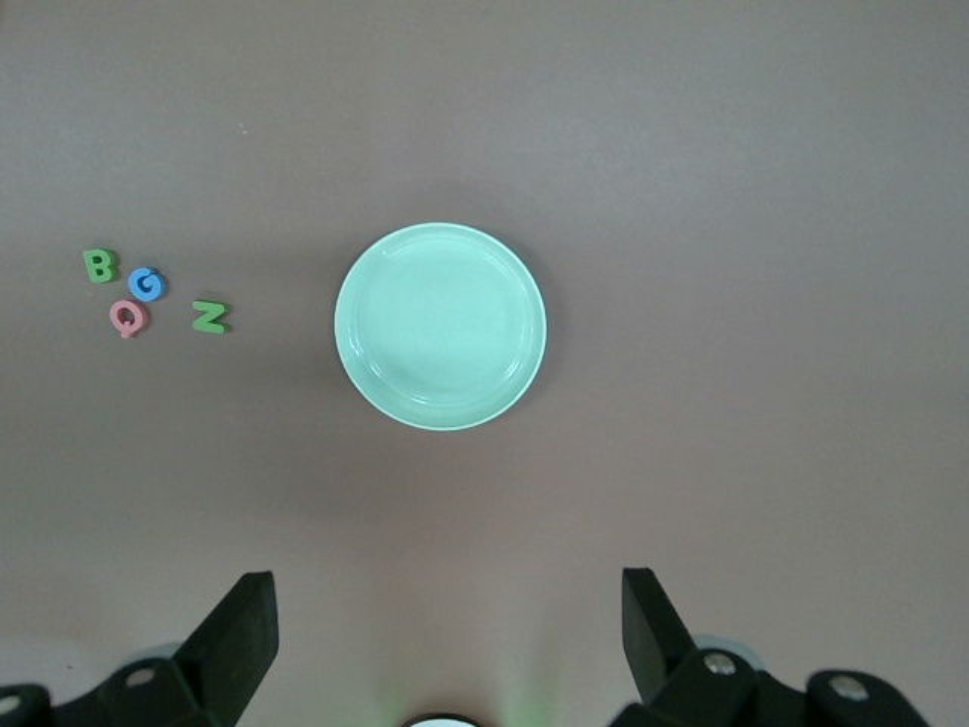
(1) Give the lateral move that would center the gripper on the green plate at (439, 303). Tell me briefly.
Solution: Approximately 0.032m to the left.
(2) Along the approach direction, how far is the green plate past the fingertips? Tell me briefly.
Solution: 0.412m in the pointing direction.
(3) Does the robot need to move its hand up or down, as its camera sees things, to point at the green plate? Answer in a sentence.
Solution: I'd say up.
